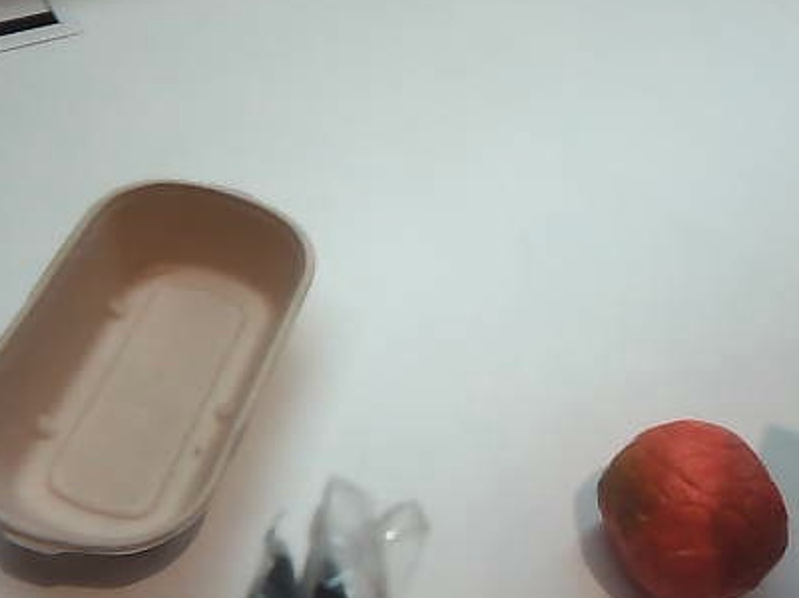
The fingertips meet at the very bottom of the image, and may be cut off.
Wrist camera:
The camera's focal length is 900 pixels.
[request] With 4 inches more along my pointing direction, would I still be short of the orange at (692,505)?
[reply] yep
[request] how far left or right do the fingers have to go to be in line with the orange at (692,505)
(in inches) Roughly is fine. Use signs: + is right.
[reply] 5
